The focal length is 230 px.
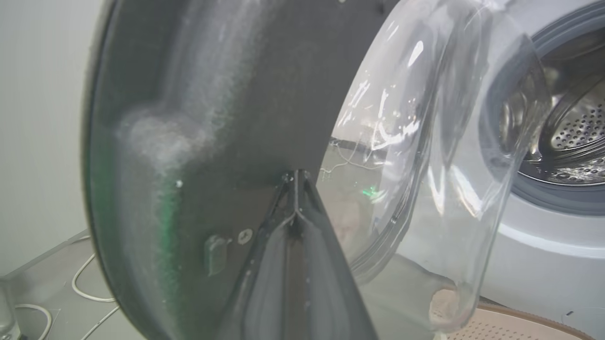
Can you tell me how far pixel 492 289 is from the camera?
0.525 meters

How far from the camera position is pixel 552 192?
1.334 ft

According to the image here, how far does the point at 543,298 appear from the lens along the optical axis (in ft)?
1.528

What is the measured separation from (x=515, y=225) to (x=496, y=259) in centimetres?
9.4

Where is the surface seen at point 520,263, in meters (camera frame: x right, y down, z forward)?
(0.463, 0.210, 0.461)

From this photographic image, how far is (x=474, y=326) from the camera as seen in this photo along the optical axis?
1.410 ft

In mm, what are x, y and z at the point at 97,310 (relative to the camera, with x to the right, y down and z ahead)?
(-524, 380, 568)

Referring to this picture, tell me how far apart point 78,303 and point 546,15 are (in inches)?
45.40

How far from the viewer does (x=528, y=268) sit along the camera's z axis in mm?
457

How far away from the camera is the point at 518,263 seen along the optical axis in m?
0.464

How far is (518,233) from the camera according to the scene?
17.64 inches

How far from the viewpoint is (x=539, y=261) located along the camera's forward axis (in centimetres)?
43.9

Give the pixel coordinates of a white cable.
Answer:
(73, 283)
